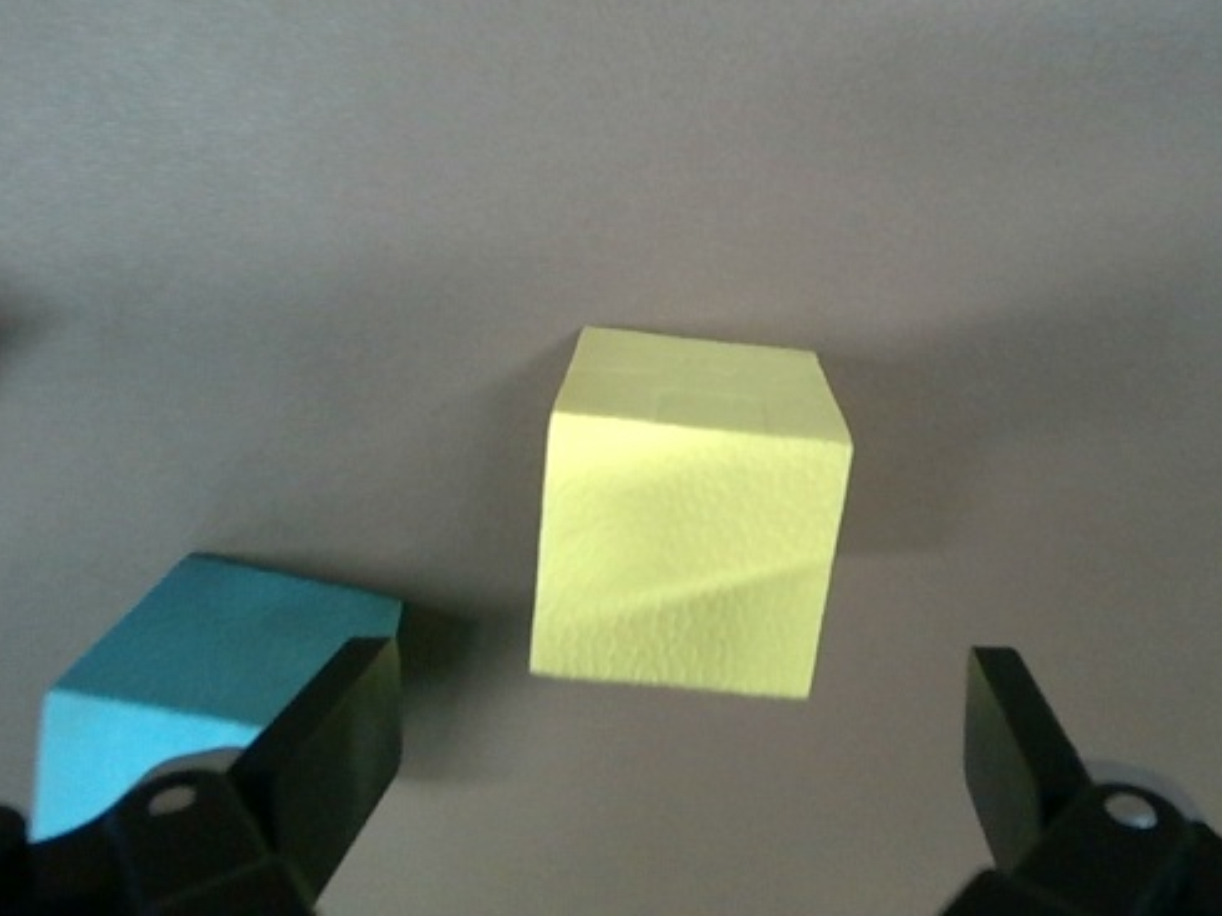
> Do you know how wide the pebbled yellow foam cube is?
roughly 60mm
